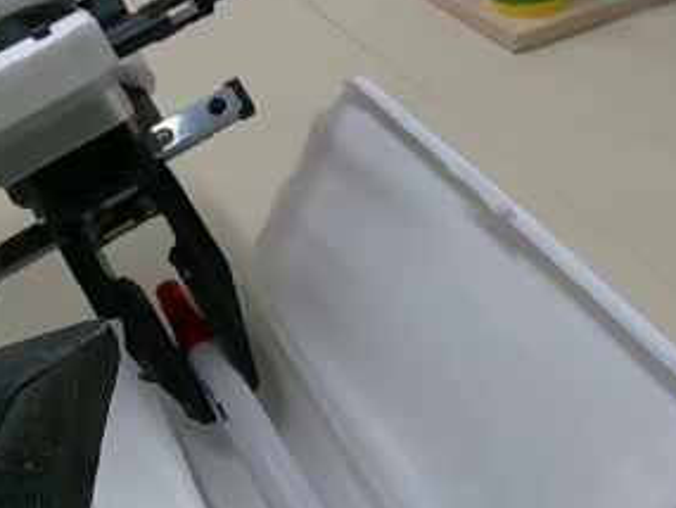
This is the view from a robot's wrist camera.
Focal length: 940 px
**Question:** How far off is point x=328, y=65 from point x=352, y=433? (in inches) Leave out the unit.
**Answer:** 11.3

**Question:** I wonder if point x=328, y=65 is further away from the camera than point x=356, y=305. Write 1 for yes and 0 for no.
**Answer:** 1

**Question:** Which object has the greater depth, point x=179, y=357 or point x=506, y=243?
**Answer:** point x=179, y=357

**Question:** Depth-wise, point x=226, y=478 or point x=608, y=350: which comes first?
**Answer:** point x=608, y=350

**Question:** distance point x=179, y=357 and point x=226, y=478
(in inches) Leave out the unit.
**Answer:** 1.8

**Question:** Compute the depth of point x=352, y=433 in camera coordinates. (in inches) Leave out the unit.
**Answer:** 12.2

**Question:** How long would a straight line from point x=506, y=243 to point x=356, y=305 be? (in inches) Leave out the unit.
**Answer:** 2.9

